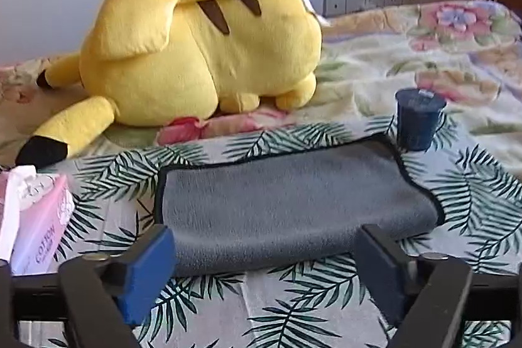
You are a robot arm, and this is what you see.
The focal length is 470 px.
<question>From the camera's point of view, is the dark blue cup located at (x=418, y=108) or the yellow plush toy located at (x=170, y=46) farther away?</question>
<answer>the yellow plush toy</answer>
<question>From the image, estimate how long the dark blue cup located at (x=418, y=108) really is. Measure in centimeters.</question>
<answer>8.2 cm</answer>
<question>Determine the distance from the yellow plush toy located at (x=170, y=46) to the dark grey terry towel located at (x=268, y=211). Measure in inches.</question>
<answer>11.9 in</answer>
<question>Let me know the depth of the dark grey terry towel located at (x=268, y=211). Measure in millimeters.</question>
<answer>494 mm</answer>
